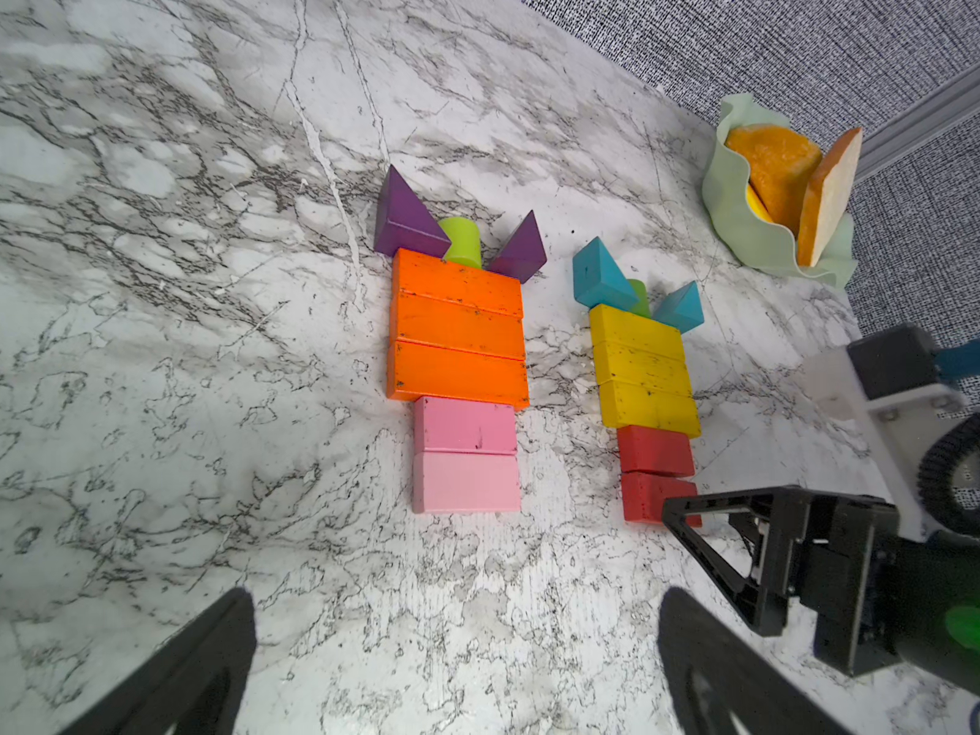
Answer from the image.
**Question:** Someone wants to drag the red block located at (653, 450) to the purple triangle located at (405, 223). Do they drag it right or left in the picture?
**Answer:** left

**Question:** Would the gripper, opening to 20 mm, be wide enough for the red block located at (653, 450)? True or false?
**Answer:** false

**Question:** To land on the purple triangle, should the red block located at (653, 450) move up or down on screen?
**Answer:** up

